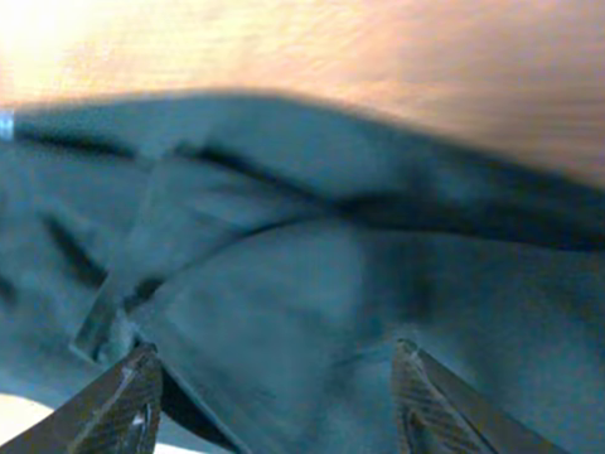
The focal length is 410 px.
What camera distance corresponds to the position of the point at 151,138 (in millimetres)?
257

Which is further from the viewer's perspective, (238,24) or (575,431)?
(238,24)

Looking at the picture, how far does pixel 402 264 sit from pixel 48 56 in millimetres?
301

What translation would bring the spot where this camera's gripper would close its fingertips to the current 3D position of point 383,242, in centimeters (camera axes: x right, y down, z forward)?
(4.4, -2.7, 9.5)

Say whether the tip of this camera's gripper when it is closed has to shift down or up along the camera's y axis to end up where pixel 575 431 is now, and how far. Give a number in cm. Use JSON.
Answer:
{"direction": "down", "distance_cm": 4.2}

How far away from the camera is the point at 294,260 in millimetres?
188

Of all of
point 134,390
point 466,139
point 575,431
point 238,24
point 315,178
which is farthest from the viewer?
point 238,24

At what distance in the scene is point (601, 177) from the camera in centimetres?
18.0

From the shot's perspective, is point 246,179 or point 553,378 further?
point 246,179

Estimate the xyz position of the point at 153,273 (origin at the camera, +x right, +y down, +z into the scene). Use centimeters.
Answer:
(-8.0, 2.4, 21.2)

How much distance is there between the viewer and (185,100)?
252mm

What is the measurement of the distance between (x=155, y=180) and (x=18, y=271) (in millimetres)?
116

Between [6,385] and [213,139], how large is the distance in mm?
198

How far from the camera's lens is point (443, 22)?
8.12 inches

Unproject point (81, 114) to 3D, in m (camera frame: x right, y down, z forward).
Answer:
(-0.158, -0.081, 0.279)

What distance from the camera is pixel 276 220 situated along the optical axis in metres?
0.207

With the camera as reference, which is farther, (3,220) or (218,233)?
(3,220)

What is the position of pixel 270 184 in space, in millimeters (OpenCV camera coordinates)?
(-18, -23, 224)

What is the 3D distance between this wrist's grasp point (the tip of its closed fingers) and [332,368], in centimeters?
9.3

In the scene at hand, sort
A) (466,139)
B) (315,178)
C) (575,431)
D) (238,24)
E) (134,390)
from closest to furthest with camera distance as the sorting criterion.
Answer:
(134,390) → (575,431) → (466,139) → (315,178) → (238,24)

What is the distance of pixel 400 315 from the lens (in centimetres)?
18.1

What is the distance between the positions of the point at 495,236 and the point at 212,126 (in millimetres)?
164

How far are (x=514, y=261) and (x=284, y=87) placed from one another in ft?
0.479

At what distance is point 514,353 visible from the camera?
168 mm

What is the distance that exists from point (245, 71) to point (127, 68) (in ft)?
0.300

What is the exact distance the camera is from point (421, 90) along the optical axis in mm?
207

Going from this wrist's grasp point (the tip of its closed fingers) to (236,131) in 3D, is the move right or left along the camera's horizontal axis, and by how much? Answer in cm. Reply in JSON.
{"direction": "left", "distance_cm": 3.2}
